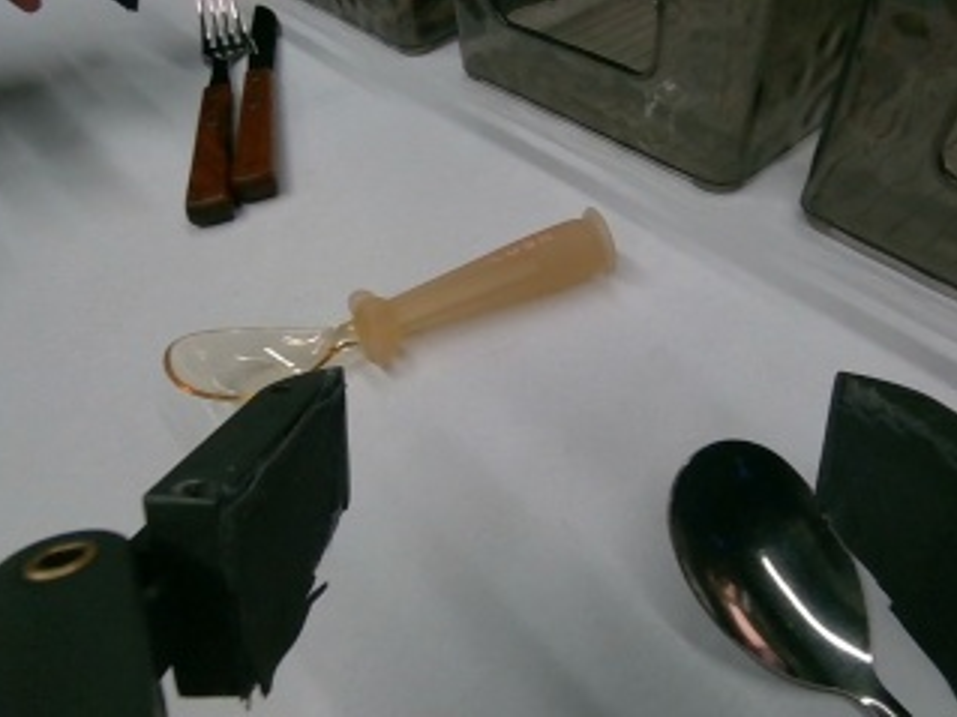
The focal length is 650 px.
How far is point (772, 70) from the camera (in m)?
0.199
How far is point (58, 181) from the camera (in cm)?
27.0
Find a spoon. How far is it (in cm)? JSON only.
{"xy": [226, 364], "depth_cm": 18.8}
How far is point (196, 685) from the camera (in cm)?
6.6
